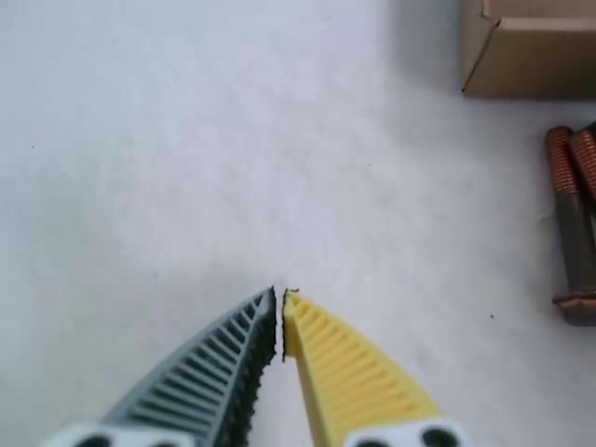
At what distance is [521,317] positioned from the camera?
159 mm

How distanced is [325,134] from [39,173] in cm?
15.9

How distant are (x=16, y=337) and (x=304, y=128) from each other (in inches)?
6.74

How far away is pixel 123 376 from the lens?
18.4 centimetres

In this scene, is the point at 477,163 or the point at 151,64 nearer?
the point at 477,163

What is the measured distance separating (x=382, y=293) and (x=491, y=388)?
0.05 meters

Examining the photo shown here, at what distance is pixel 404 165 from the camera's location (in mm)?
189

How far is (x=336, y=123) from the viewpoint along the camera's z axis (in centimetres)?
20.3

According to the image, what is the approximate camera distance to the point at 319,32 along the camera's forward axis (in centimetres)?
22.3

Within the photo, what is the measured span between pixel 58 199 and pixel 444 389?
0.678 feet

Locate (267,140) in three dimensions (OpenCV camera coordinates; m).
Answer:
(-0.015, -0.041, 0.208)

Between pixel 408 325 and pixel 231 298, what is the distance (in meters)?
0.08

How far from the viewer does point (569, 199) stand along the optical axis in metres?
0.16

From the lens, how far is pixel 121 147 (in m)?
0.23

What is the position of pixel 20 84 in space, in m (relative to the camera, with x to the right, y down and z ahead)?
(-0.171, -0.086, 0.260)

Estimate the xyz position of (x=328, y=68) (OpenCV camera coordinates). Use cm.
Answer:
(1.6, -7.9, 21.5)

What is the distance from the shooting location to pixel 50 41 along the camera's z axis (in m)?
0.27

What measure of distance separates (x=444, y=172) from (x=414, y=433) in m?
0.13

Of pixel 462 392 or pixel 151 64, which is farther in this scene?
pixel 151 64

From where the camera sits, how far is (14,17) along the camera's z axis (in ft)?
0.93
